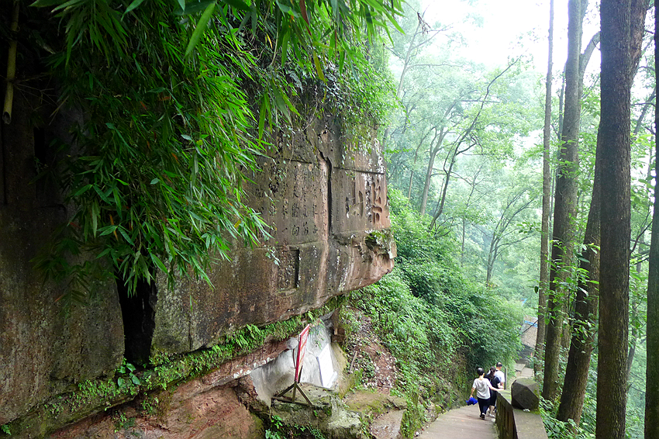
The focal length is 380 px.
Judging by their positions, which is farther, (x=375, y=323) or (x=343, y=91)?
(x=375, y=323)

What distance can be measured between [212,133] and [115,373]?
6.76ft

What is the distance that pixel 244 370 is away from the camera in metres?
4.28

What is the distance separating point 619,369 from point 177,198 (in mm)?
4895

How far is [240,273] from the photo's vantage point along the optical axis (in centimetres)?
370

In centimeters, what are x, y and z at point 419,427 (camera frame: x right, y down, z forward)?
(168, 390, 716)

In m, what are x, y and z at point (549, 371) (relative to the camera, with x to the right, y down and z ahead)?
(4.20, 2.90, 7.31)

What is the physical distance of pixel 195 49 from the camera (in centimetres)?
207

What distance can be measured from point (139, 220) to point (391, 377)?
22.9 ft

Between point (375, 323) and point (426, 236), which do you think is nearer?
point (375, 323)

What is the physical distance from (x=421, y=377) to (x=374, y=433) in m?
3.91

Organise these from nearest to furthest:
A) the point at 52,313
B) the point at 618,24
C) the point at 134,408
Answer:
1. the point at 52,313
2. the point at 134,408
3. the point at 618,24

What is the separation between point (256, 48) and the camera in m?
3.60

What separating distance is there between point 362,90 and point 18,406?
4.82 meters

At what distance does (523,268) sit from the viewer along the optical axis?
2406 cm

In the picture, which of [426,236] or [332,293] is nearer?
[332,293]

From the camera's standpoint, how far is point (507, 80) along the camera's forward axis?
18.2 meters

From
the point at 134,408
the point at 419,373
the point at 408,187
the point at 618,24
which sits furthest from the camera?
the point at 408,187

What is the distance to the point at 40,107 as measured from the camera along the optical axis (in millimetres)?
2297

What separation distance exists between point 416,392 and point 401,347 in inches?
45.4

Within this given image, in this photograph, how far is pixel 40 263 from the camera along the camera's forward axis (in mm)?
2150

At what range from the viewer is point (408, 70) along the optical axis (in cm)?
2141

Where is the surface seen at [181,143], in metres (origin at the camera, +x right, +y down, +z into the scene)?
(-0.89, -0.45, 2.30)
